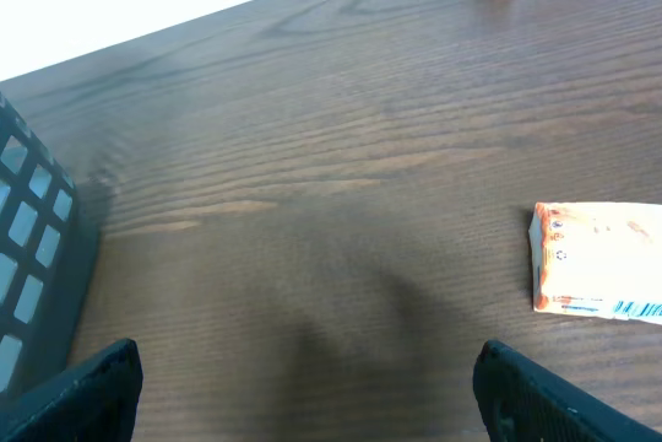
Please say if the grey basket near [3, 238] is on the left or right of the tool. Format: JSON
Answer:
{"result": "left"}
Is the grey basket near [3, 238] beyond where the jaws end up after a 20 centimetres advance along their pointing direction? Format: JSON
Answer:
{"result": false}
